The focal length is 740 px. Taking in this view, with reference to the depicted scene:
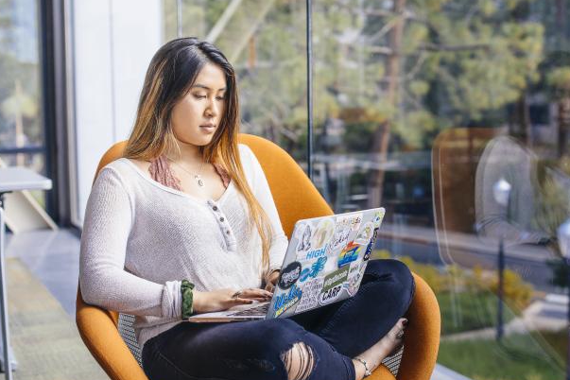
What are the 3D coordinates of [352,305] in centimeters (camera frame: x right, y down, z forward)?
(13, 23, 147)

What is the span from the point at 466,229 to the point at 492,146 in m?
3.31

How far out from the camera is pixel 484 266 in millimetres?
7996

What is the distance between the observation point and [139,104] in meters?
1.61

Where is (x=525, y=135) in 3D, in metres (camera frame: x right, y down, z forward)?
(3.39, -0.77, 10.18)

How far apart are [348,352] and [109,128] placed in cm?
459

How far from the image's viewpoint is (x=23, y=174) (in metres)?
3.00

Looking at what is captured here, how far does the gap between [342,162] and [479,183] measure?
367 cm

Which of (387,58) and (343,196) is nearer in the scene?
(343,196)

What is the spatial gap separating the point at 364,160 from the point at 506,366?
11.6 feet

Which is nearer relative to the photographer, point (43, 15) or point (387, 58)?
point (43, 15)

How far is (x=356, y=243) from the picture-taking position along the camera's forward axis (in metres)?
1.41

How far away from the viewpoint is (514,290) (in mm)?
9201

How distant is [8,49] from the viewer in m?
6.29

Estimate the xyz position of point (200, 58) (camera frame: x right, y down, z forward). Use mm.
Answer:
(-175, -276, 1553)

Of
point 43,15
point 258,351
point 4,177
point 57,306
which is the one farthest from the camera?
point 43,15

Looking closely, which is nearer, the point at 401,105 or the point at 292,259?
the point at 292,259

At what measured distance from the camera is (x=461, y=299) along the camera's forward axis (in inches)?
351

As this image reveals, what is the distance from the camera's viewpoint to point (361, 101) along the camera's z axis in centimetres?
1070

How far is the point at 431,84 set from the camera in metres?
10.8

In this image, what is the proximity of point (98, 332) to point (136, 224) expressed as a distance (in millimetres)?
244

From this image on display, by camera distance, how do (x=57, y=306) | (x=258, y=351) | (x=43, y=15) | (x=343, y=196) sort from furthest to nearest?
(x=343, y=196)
(x=43, y=15)
(x=57, y=306)
(x=258, y=351)

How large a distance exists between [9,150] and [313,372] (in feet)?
18.3
